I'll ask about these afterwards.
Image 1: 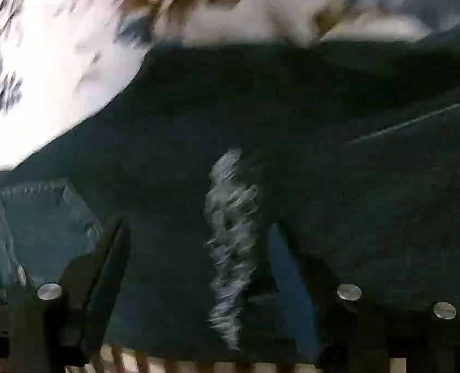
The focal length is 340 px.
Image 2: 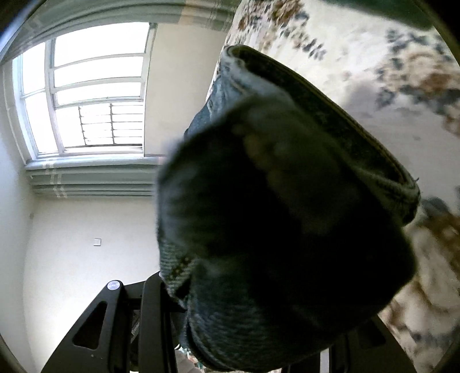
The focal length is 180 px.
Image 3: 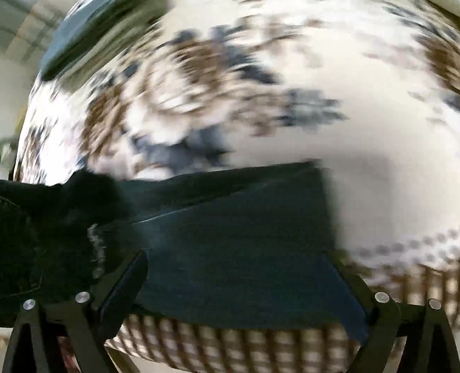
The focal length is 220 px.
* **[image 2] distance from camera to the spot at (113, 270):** 127 cm
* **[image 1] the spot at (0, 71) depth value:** 40 cm
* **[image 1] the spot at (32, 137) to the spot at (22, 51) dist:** 14 cm
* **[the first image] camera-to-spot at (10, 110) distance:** 38 cm
